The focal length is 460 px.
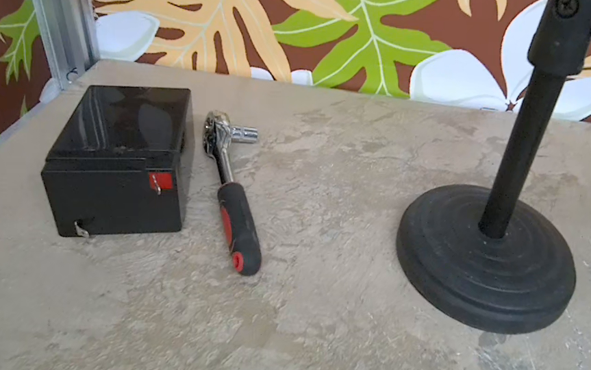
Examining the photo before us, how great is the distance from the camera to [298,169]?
360mm

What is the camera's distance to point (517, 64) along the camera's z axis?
47.0 cm

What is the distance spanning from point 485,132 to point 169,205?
0.294 m

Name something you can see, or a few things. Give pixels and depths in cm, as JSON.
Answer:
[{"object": "ratchet wrench", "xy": [232, 200], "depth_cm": 29.9}, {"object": "black battery-like box", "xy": [119, 166], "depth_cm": 27.6}]

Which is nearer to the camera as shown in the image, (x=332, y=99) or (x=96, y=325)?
(x=96, y=325)

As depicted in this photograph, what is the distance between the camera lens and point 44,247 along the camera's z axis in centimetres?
28.9

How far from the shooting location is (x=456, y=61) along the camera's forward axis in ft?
1.570

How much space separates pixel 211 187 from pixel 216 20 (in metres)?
0.228

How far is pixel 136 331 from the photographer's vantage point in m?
0.246

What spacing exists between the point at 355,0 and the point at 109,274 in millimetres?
334

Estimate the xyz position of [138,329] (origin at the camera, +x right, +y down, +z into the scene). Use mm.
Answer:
(-78, 69, 247)

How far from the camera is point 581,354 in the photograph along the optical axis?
0.237 meters

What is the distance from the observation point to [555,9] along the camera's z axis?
7.64 inches

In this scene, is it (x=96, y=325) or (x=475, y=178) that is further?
(x=475, y=178)

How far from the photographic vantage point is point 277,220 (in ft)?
1.030

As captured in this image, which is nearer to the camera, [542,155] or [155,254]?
[155,254]

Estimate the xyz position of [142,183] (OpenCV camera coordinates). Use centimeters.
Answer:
(-8.5, -0.1, 27.8)

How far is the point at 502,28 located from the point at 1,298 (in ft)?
1.515
